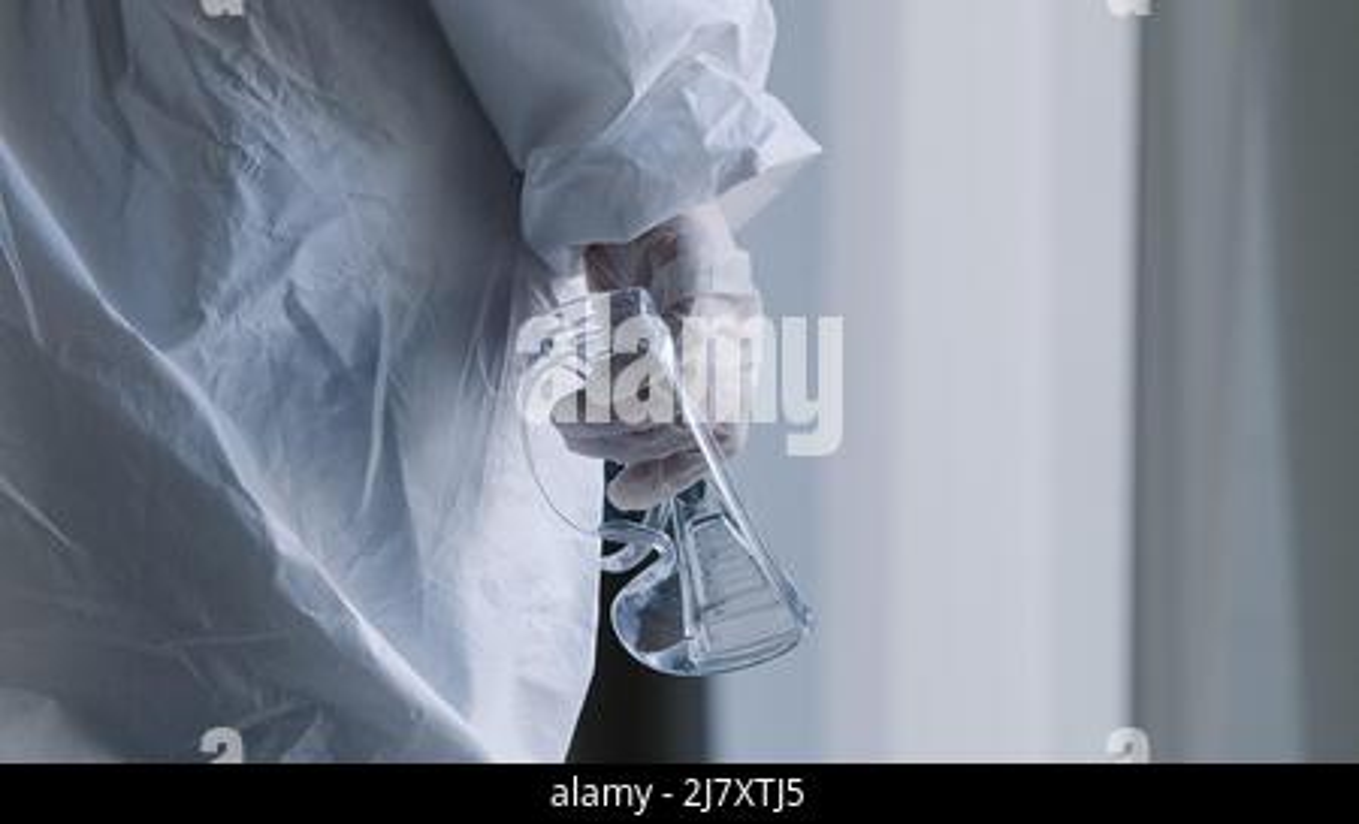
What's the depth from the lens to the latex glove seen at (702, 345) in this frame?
~38.8 inches.

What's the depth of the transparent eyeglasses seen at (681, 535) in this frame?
~40.1 inches.

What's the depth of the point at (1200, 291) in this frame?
~44.4 inches.

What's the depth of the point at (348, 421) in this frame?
~37.8 inches.

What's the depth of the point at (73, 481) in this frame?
~35.7 inches.

